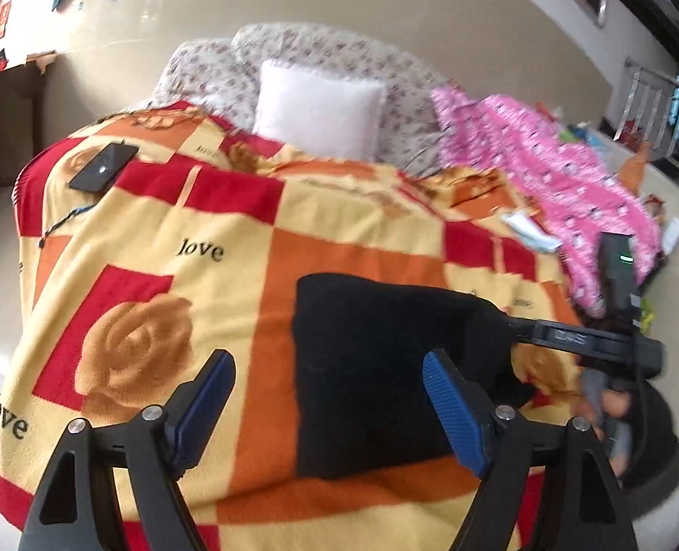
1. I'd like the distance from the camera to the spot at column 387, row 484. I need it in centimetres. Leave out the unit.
16.8
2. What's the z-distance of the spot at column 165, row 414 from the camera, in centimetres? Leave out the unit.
6.7
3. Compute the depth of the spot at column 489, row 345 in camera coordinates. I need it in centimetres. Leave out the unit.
21.0
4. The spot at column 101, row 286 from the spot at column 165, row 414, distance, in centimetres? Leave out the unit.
23.5
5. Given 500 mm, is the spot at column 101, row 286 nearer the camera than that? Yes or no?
Yes.
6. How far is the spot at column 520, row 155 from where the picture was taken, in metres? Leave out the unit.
0.987
